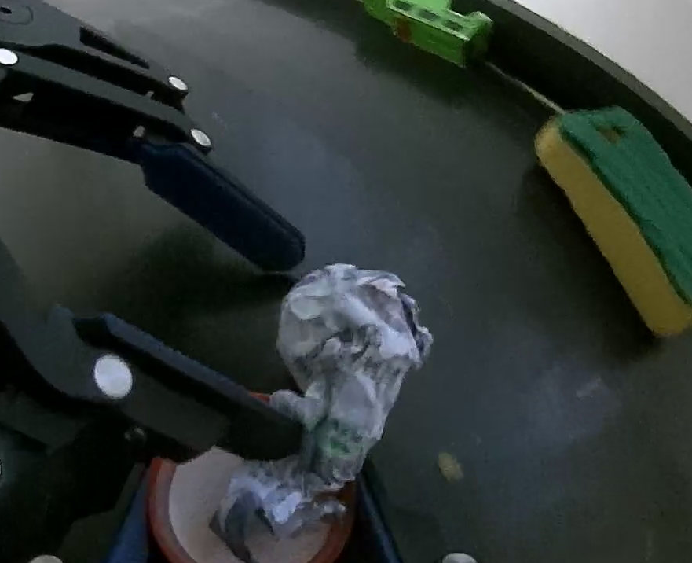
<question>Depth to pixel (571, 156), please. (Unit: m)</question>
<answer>~0.185 m</answer>
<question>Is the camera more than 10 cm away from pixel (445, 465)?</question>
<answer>Yes</answer>
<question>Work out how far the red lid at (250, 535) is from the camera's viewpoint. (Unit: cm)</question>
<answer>~10.0 cm</answer>
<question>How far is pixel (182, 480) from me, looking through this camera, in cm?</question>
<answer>~10.2 cm</answer>
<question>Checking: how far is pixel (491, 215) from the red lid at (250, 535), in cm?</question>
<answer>~15.0 cm</answer>
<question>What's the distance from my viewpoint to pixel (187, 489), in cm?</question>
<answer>~10.2 cm</answer>
